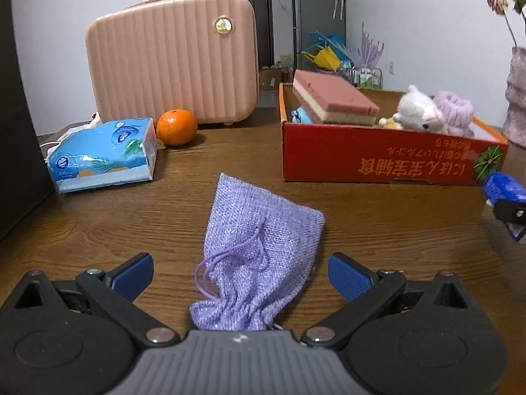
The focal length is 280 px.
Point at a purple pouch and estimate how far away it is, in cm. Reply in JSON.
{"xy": [261, 247], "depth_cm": 17.1}
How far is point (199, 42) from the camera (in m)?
0.39
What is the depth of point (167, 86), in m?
0.43
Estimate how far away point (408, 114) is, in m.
0.25
